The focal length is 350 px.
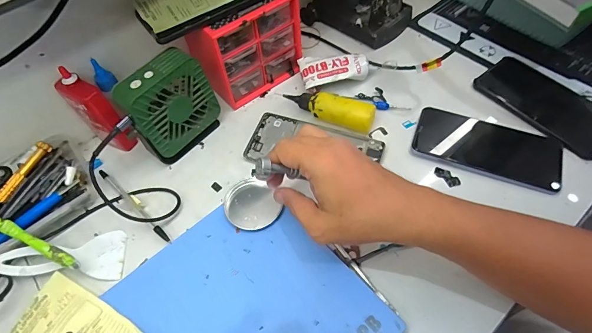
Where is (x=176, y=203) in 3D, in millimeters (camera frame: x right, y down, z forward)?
(-139, 43, 411)

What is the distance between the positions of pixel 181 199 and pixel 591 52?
2.128 ft

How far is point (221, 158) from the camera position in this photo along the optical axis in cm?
44.7

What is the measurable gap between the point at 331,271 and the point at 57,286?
27.7 cm

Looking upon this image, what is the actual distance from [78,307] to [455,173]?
425 millimetres

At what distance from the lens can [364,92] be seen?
1.611 ft

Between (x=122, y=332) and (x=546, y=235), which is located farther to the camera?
(x=122, y=332)

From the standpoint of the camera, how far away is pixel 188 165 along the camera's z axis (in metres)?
0.447

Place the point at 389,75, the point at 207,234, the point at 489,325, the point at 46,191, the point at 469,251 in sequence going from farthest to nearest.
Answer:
the point at 389,75 → the point at 46,191 → the point at 207,234 → the point at 489,325 → the point at 469,251

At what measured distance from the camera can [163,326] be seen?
1.091 feet

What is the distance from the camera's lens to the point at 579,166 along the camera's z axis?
16.30 inches

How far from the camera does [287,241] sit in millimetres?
371

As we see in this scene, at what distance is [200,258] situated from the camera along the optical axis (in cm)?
37.0

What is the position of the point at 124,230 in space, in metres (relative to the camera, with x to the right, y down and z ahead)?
(-0.194, 0.073, 0.403)

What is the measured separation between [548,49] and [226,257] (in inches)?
21.03

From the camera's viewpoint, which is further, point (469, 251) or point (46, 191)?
point (46, 191)

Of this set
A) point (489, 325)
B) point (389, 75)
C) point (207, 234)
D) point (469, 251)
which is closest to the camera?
point (469, 251)

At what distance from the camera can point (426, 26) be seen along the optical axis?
56.5 cm

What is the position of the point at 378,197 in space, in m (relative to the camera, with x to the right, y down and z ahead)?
(0.065, 0.024, 0.279)

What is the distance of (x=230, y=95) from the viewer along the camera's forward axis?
0.473 meters

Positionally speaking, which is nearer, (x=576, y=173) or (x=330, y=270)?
(x=330, y=270)

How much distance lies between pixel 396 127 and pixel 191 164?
0.266 metres

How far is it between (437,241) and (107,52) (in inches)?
16.07
